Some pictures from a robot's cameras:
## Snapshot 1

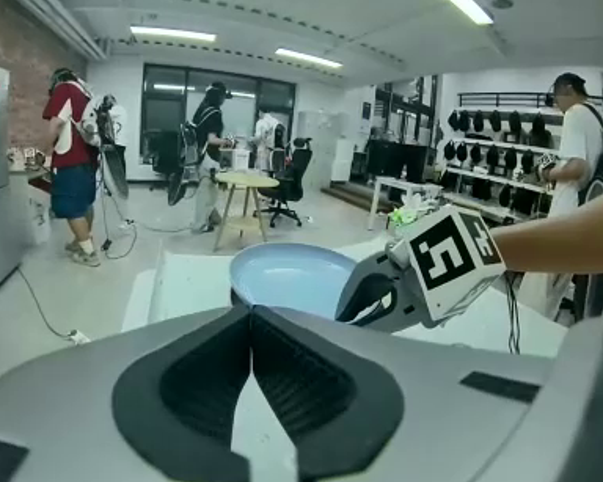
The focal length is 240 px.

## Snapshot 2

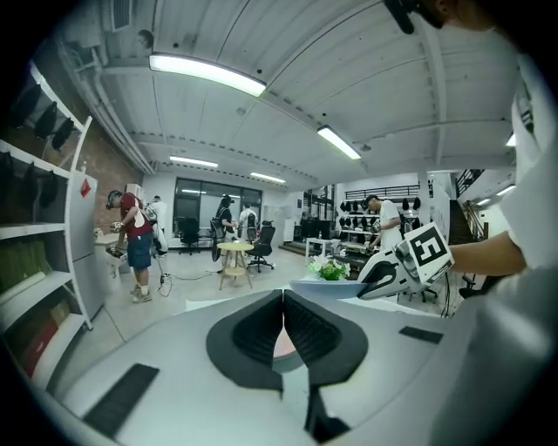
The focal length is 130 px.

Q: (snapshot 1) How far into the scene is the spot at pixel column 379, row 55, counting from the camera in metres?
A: 3.41
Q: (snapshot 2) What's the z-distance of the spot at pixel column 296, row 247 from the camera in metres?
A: 5.13
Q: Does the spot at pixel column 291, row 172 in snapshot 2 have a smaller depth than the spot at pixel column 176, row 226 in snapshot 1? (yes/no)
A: no
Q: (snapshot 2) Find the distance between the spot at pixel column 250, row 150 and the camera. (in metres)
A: 3.00
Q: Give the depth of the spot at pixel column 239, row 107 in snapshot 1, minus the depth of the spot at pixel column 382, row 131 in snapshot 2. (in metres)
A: 2.59
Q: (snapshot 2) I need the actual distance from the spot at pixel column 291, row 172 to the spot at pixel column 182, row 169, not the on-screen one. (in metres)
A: 3.82
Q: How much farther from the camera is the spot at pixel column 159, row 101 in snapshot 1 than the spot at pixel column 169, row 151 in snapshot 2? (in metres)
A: 1.00
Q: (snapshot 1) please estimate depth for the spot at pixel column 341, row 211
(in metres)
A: 4.24
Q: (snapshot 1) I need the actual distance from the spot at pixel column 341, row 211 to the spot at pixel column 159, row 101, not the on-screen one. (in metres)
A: 4.20
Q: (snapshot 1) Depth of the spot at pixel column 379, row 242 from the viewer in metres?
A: 0.79
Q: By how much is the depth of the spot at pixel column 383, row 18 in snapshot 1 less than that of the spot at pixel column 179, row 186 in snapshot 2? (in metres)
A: 1.62
